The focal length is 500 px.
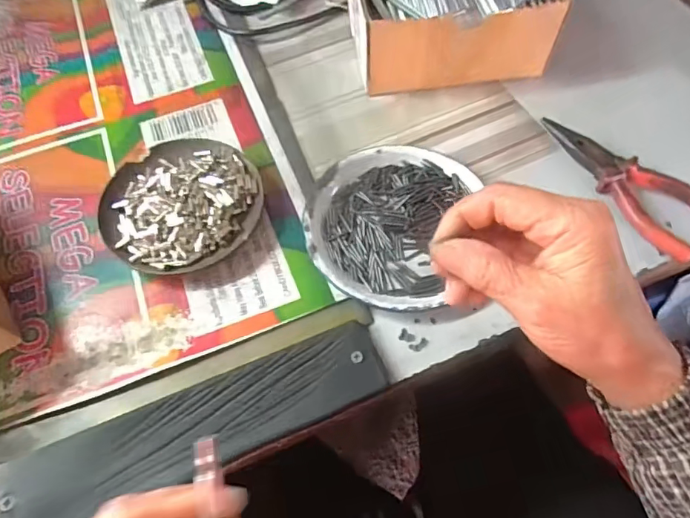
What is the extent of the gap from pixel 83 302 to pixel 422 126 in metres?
0.290

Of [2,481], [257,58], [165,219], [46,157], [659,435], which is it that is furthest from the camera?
[257,58]

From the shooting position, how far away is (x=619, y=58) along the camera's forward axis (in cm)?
44.2

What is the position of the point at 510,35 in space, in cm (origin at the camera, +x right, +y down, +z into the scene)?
(13.1, -17.6, 39.3)

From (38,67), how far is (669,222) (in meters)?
0.546

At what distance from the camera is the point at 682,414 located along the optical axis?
22.7 centimetres

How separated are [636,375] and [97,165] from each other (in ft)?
1.291

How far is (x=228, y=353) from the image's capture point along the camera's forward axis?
319 mm

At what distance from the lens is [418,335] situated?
0.325 m

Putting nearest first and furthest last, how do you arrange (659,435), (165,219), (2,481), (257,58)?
(659,435) → (2,481) → (165,219) → (257,58)

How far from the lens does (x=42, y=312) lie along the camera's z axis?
33.7 centimetres

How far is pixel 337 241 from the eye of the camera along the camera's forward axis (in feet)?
1.156

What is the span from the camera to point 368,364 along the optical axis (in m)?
0.305

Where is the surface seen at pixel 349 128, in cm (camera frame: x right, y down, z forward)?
(0.3, -10.9, 41.4)

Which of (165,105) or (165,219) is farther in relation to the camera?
(165,105)

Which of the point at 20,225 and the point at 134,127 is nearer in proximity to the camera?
the point at 20,225

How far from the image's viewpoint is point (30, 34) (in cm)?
47.3

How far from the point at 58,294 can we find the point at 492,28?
0.372 meters

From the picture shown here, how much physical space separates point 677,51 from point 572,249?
1.137 feet

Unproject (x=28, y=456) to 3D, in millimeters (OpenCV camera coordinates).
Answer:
(-184, 115, 289)

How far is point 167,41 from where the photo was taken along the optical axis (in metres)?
0.465

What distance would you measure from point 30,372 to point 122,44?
31.2cm

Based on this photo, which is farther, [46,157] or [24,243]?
[46,157]
